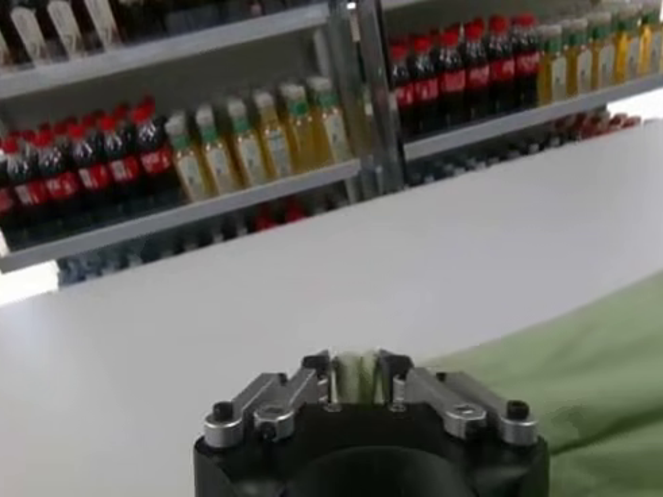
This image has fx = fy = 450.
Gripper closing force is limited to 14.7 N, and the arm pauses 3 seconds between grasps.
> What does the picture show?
A black and silver gripper reaches over a white surface where green fabric lies to the right, with rows of bottles on shelves behind.
> Find which of the point at column 601, row 314 and the point at column 292, row 112 lies farther from the camera. Use a full sentence.
Of the point at column 601, row 314 and the point at column 292, row 112, the more remote from the camera is the point at column 292, row 112.
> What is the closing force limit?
The gripper's closing force is limited to 14.7 N.
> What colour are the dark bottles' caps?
Red
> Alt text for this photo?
A robot gripper over a white surface with green fabric, facing shelves of bottled drinks.
> From where this photo was taken, how far away is the point located at column 625, row 366? Use a full sentence.
From the look of it, the point located at column 625, row 366 is 25.1 centimetres from the camera.
